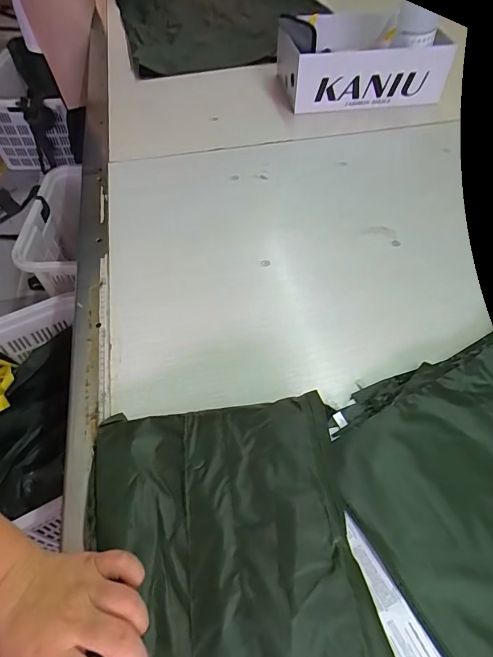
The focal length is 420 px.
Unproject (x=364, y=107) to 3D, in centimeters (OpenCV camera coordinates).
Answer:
(30.0, -56.2, 105.9)

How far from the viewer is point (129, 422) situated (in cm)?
45.9

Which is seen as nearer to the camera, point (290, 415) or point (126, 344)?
point (290, 415)

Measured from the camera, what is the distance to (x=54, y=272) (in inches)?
50.81

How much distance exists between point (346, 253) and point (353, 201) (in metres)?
0.149

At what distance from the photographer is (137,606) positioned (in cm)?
29.4

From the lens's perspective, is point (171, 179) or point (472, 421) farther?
point (171, 179)

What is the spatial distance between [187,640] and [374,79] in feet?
3.779

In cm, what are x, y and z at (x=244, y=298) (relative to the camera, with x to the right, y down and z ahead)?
(-0.3, -4.4, 61.8)

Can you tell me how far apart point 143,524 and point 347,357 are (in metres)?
0.315

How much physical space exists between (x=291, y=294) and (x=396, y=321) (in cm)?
15.4

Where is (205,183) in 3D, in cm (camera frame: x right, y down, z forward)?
(-7.8, -27.8, 79.7)

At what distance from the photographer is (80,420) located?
48.5cm

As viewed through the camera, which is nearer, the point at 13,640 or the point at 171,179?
the point at 13,640

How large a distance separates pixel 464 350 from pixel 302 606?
38.2 cm

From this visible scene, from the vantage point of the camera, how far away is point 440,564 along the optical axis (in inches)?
14.59

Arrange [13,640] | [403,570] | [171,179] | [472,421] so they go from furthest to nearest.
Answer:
[171,179] > [472,421] > [403,570] > [13,640]

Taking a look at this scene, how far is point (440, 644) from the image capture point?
1.112ft

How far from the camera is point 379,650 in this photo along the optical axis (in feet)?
0.958

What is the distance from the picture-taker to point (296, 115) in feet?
3.477

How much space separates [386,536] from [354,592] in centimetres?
8.9

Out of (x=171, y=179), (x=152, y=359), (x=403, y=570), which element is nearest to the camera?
(x=403, y=570)

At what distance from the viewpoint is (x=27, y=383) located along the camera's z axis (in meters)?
1.085
